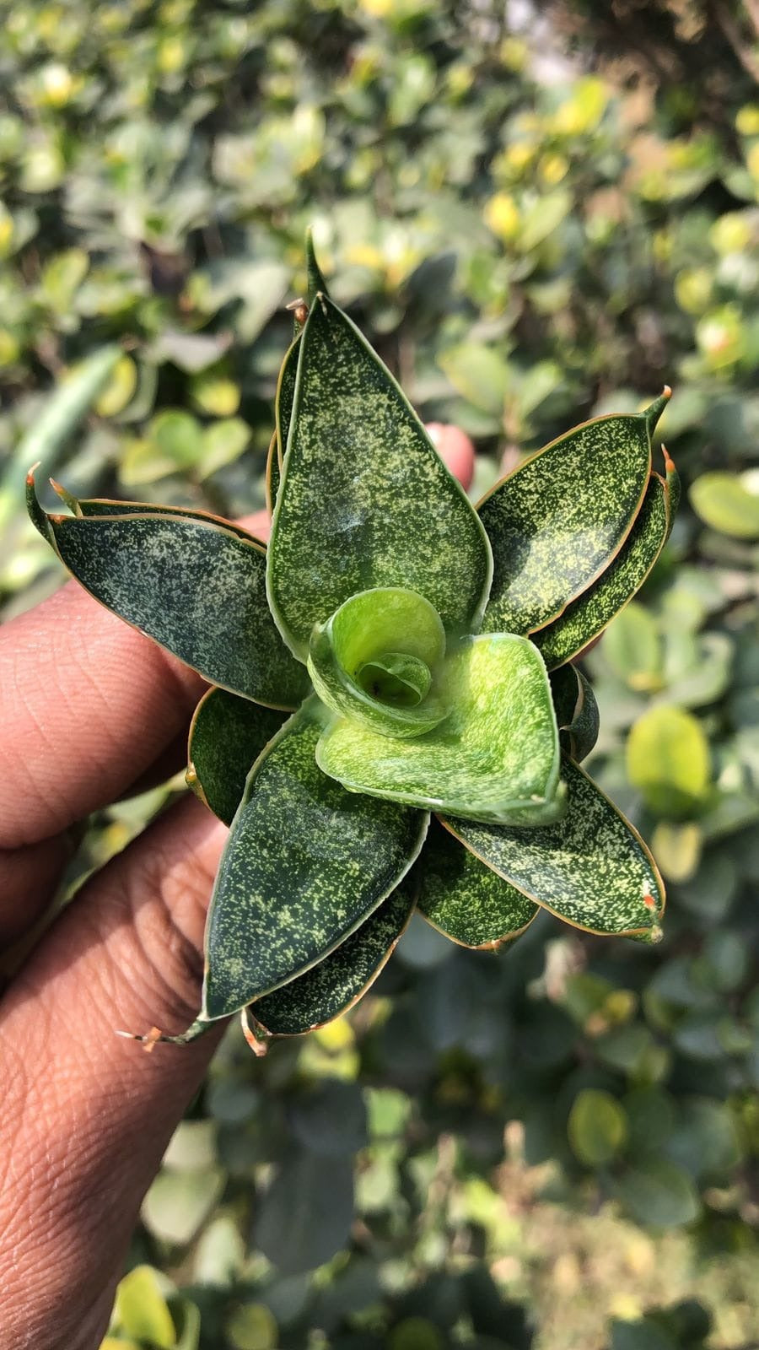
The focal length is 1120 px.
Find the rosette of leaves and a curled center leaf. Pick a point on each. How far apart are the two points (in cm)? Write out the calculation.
Rosette of leaves: at (390, 679), depth ≈ 10.7 cm
Curled center leaf: at (383, 661), depth ≈ 10.5 cm
Offset in the image plane ≈ 0.2 cm
Depth offset = 10.7 - 10.5 = 0.2 cm
Distance = √(offset in the image plane² + depth offset²) = √(0.2² + 0.2²) = 0.3 cm
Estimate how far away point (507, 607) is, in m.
0.105
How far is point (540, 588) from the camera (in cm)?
10.3
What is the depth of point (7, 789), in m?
0.135
